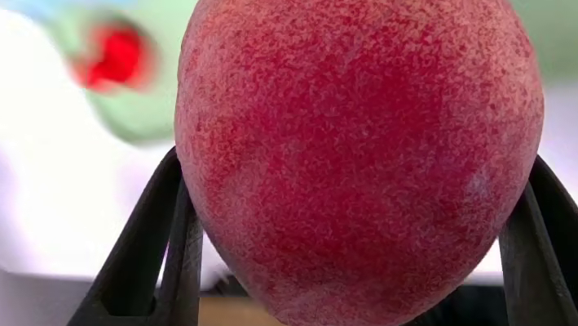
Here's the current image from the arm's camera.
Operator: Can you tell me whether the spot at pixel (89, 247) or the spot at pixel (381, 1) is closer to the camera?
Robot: spot at pixel (381, 1)
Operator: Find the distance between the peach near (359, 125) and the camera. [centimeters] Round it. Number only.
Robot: 8
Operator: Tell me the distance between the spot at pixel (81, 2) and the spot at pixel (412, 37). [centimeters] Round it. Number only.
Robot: 25
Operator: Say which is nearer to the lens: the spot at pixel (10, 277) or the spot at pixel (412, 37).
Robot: spot at pixel (412, 37)
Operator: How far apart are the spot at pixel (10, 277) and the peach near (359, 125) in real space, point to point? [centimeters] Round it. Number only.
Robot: 83
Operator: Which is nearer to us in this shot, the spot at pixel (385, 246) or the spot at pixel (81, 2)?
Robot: spot at pixel (385, 246)
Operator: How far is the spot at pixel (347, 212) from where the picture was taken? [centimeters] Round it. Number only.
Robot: 8
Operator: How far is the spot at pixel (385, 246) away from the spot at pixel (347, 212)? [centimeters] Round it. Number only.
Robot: 1
